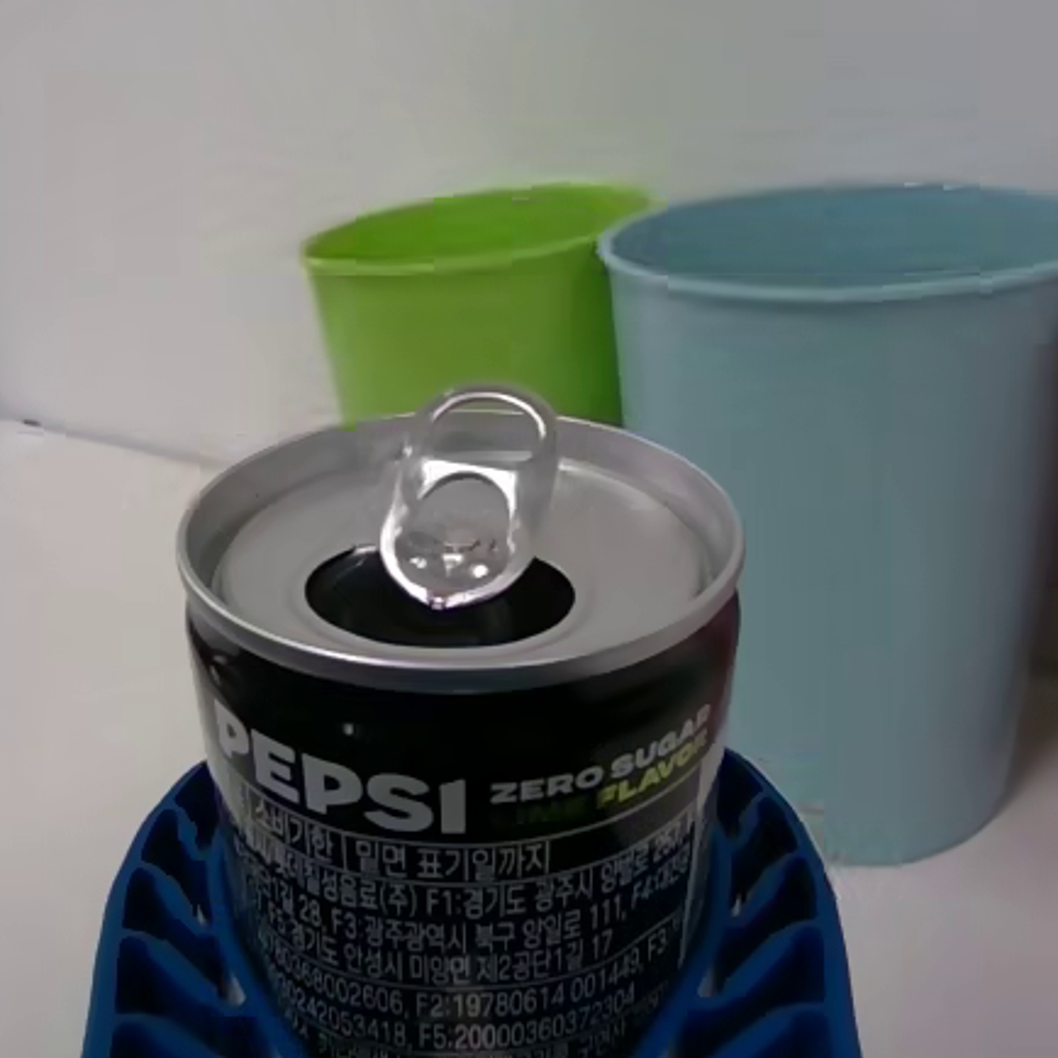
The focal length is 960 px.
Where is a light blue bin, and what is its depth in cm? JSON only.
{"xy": [866, 481], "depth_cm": 28.5}
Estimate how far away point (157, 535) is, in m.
0.680
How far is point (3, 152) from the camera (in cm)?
76.3
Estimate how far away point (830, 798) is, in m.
0.340
